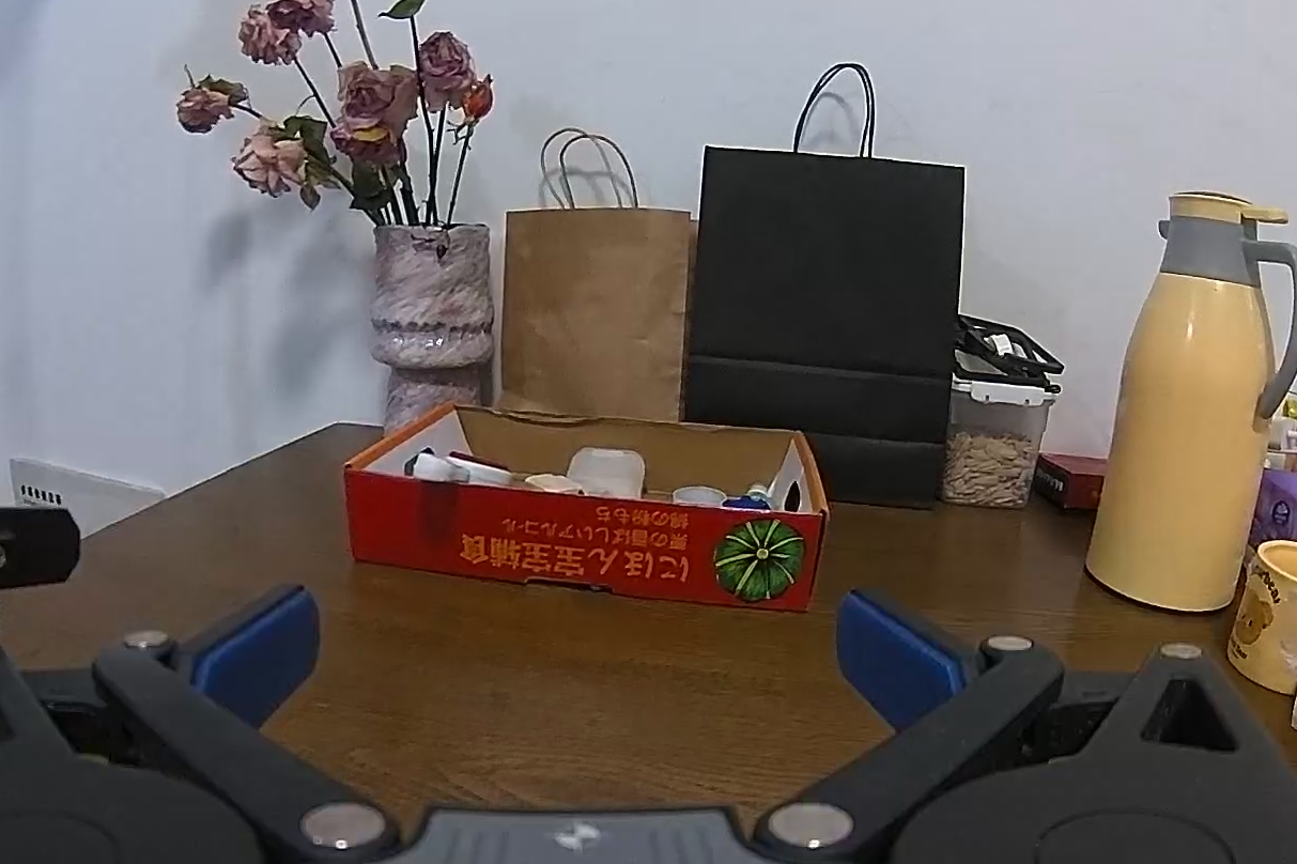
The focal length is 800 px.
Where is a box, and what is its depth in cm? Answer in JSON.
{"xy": [652, 546], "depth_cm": 51.9}
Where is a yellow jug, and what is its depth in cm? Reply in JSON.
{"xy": [1205, 387], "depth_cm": 45.0}
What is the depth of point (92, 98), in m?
1.02
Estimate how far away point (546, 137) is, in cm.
86.9
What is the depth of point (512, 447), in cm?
76.7
